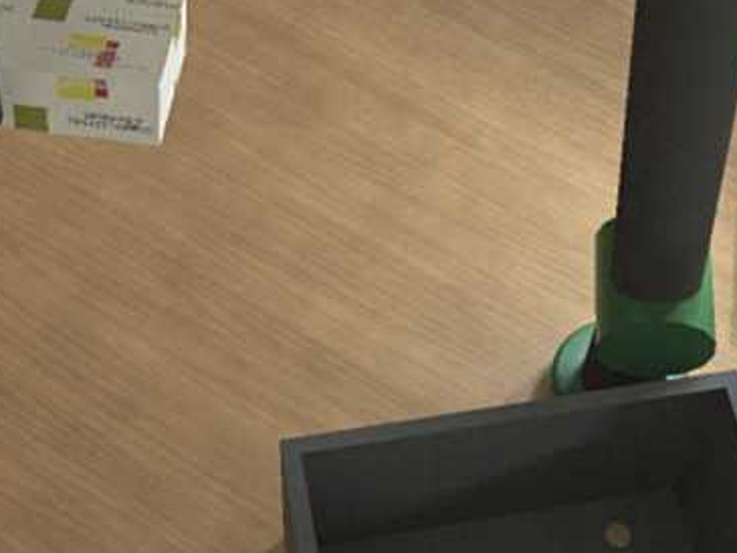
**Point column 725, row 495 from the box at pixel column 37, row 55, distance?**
~52.9 cm

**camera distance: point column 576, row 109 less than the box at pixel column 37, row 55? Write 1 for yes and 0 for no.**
0

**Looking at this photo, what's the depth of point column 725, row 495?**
~100.2 cm

